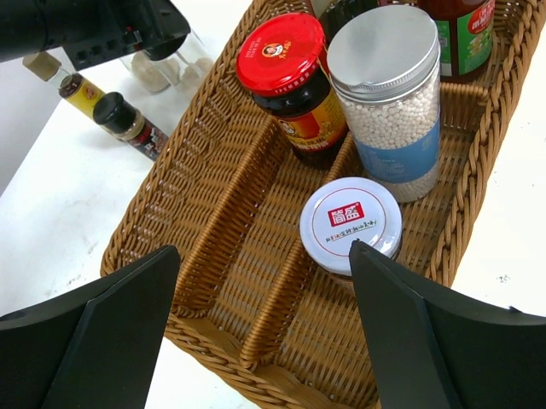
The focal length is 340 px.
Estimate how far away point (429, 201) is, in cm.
28.3
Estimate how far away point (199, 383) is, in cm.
30.8
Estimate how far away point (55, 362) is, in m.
0.066
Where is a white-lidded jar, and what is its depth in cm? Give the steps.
Location: (350, 223)
Edge pixels: (302, 245), (398, 205)
Size in the image = √((398 − 302)² + (245 − 205)²) = 104 px
Real size ≈ 6.1 cm
Depth = focal length × real size ÷ size in the image = 340 × 6.1 ÷ 104 = 19.9 cm
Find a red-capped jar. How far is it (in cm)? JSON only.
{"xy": [286, 72], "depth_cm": 21.8}
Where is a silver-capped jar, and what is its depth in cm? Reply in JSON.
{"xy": [387, 93], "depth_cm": 17.4}
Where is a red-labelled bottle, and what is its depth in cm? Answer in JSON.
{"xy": [461, 34], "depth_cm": 25.6}
